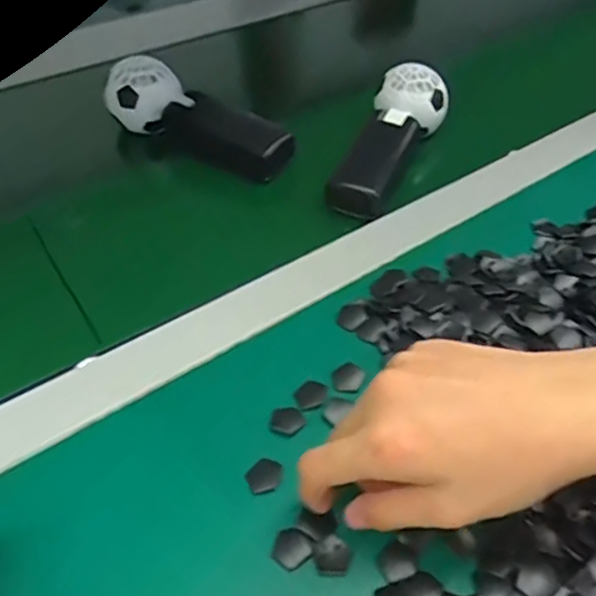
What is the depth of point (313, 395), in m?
0.355
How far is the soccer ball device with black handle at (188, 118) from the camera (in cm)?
52.8
